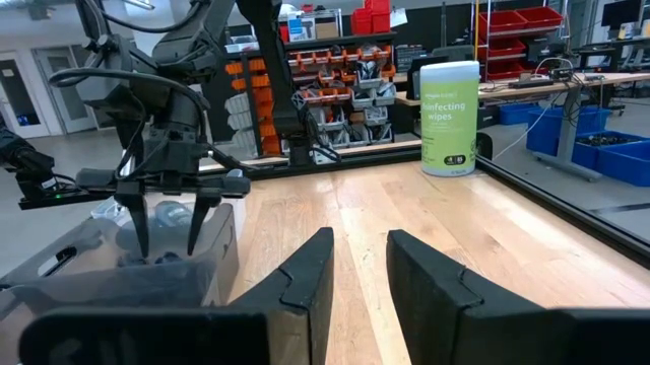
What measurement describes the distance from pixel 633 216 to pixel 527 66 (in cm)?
227.1

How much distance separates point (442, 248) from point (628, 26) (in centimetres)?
473.9

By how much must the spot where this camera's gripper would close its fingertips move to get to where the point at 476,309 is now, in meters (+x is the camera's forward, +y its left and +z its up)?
(-0.054, -0.015, -0.003)

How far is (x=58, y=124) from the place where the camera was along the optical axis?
4749 mm

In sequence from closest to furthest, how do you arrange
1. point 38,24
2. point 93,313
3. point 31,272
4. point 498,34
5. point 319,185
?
point 93,313
point 31,272
point 319,185
point 498,34
point 38,24

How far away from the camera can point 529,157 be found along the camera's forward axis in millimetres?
2952

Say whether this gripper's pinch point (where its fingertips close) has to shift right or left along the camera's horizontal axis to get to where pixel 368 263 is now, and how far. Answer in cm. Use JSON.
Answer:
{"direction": "right", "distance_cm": 4.2}

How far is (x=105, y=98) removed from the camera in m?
0.318

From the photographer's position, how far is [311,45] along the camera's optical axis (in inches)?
84.23

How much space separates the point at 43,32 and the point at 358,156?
5.675 metres

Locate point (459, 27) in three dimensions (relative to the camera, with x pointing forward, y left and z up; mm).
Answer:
(3607, -1473, 1741)

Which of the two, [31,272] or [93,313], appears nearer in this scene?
[93,313]

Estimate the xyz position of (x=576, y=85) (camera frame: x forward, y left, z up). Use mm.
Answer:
(2119, -1630, 649)

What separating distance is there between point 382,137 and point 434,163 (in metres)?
1.675

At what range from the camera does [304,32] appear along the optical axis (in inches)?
90.73

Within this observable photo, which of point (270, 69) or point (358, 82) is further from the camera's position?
point (358, 82)

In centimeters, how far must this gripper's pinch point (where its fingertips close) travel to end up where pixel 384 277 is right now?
29.3

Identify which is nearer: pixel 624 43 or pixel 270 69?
pixel 270 69

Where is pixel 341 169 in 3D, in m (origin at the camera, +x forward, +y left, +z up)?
(0.775, -0.036, 0.036)

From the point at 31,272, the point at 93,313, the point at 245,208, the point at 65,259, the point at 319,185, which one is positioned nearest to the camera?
the point at 93,313

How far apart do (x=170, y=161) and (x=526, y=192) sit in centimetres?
53.1

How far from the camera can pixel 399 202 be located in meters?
0.572

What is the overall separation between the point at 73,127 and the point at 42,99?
49.6 centimetres

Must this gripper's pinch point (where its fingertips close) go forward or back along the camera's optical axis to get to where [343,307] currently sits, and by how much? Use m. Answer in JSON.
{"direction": "forward", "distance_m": 0.235}

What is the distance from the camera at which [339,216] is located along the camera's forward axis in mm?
548

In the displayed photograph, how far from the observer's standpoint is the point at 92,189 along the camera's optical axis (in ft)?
1.135

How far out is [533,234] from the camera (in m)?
0.428
